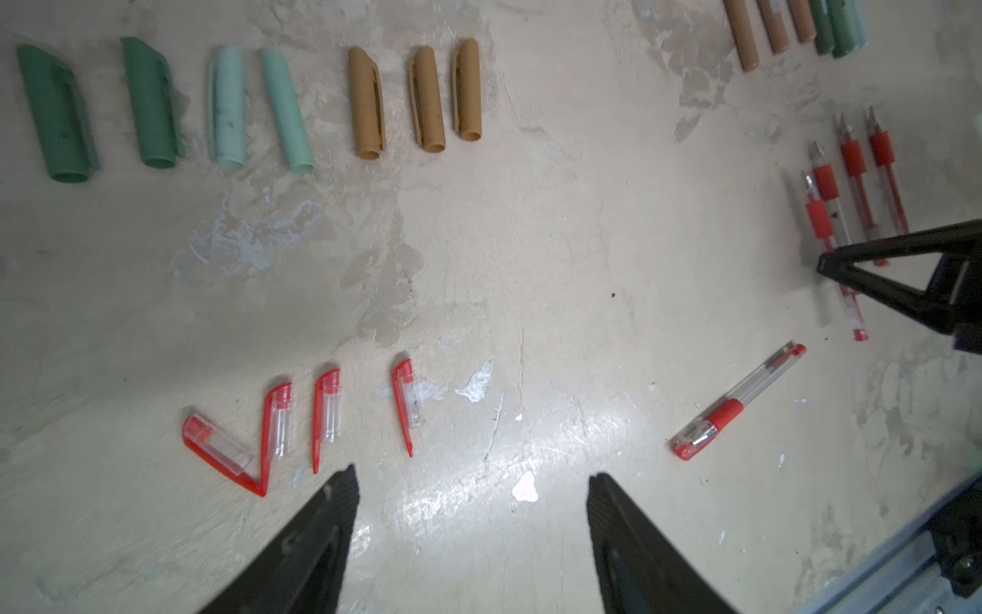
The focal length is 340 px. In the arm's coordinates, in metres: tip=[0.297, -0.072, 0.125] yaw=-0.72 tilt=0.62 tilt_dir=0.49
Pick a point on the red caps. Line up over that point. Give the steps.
Red caps: at (326, 410)
Spot straight below the gripper: (421, 412)
Gap right in the image ≈ -0.051 m
Gap up in the image ≈ 0.004 m
Image right, in the arm's axes = (cos(yaw), sin(yaw)) = (cos(-0.72), sin(-0.72)) = (0.752, -0.659)
Image up, in the arm's axes = (-sin(yaw), cos(yaw)) = (0.659, 0.752)
Move = gap right * image right + gap up * image up = -0.051 * (0.752, -0.659) + 0.004 * (0.659, 0.752) = (-0.036, 0.037) m
Target = tip + move = (0.297, -0.072) + (-0.036, 0.037) = (0.261, -0.035) m
Distance to move = sqrt((-0.036)^2 + 0.037^2) = 0.052 m
Already lined up (within 0.02 m)? 0.052 >= 0.02, so no
